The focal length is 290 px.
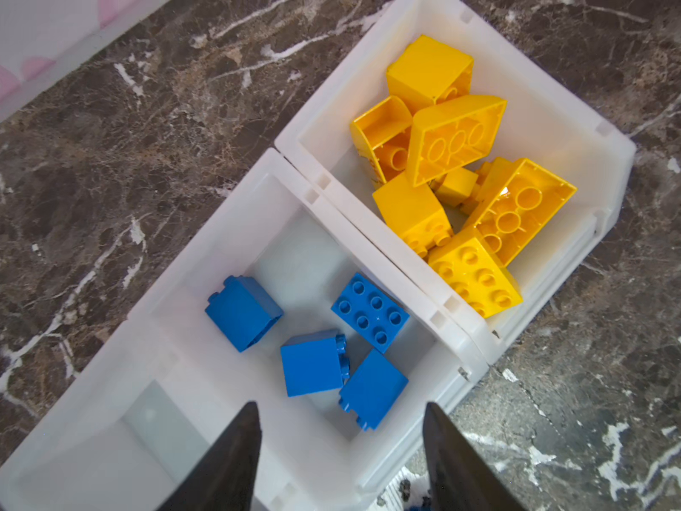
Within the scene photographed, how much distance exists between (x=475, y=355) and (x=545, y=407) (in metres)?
0.11

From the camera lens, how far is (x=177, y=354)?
0.507ft

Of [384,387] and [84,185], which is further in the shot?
[84,185]

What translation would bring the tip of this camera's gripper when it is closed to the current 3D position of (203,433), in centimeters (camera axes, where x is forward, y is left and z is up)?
(5.6, 7.2, -3.8)

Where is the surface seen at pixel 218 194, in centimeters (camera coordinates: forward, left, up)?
(24.1, 10.3, 4.8)

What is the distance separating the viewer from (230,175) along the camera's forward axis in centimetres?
24.1

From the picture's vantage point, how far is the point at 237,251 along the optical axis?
191mm

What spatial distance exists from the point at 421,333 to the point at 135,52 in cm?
33.6

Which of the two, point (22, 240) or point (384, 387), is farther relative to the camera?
point (22, 240)

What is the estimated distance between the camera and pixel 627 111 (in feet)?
0.71

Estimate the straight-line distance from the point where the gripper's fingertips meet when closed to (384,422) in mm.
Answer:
119

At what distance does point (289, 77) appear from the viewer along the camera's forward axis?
24.1cm

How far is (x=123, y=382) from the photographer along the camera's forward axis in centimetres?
18.8

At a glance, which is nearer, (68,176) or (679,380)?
(679,380)

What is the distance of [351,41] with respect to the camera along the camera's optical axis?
23.8cm

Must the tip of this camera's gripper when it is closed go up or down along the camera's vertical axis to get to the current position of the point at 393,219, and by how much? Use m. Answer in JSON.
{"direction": "up", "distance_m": 0.070}

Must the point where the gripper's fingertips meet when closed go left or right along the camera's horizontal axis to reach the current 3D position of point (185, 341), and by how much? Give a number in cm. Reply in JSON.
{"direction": "left", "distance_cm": 8.8}

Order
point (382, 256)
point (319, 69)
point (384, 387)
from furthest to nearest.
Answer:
1. point (319, 69)
2. point (384, 387)
3. point (382, 256)

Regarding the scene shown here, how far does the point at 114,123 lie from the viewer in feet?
0.83

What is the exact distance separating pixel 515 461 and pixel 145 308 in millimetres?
268

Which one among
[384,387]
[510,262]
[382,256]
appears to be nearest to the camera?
[382,256]

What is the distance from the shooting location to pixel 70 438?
0.592 feet

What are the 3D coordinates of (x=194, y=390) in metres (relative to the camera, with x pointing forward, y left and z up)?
(0.153, 0.078, -0.067)

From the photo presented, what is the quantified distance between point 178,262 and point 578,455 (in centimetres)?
29.7

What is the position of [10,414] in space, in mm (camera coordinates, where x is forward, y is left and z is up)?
(247, 285, -129)

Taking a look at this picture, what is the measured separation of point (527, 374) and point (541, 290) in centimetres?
7.4

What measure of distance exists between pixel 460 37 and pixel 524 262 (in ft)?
0.43
